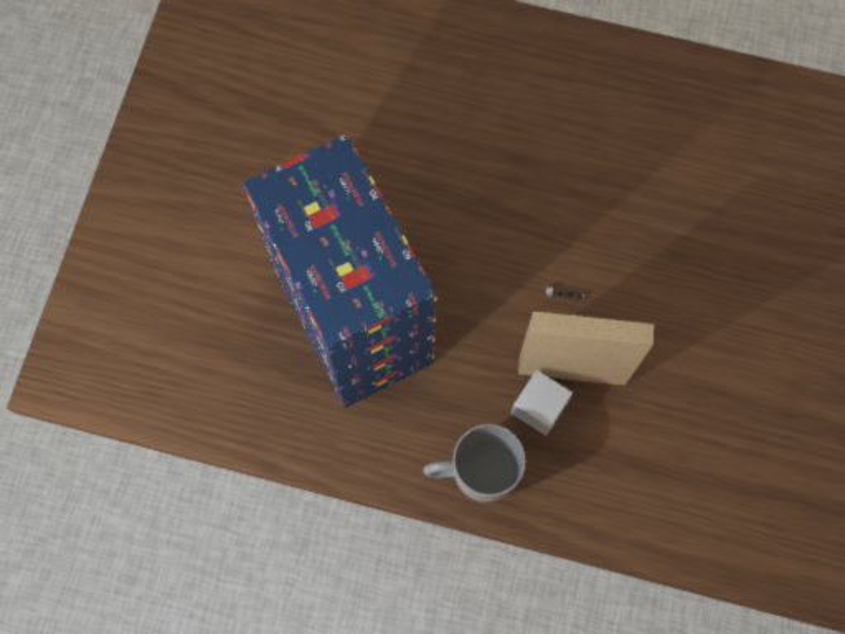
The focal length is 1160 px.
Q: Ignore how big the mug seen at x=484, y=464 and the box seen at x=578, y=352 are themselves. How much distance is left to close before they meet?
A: Approx. 7.9 centimeters
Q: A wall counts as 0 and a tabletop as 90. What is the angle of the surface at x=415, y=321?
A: Approx. 0°
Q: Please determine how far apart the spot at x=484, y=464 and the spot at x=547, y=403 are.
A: Approx. 9.8 centimeters
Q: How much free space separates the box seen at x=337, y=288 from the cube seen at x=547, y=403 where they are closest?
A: Approx. 10.2 centimeters
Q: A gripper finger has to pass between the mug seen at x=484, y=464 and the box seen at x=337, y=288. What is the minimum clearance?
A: Approx. 9.7 centimeters
